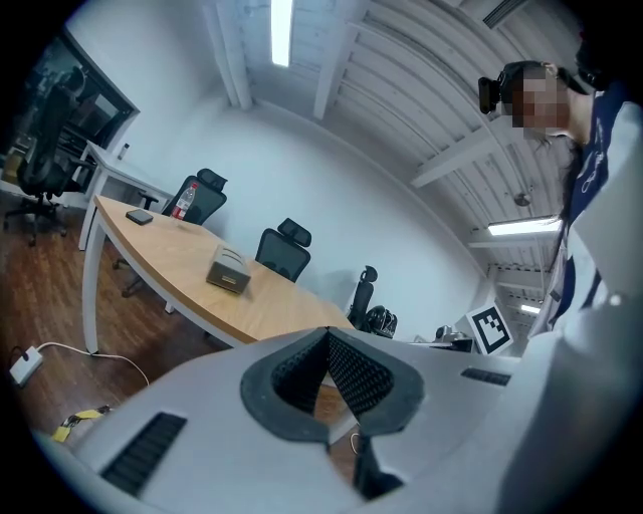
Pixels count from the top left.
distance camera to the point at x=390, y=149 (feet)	6
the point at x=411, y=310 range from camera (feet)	7
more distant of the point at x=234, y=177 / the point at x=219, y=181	point at x=234, y=177
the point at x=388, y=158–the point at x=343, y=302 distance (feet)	7
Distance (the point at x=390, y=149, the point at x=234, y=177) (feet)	7
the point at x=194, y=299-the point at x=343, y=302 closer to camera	point at x=194, y=299
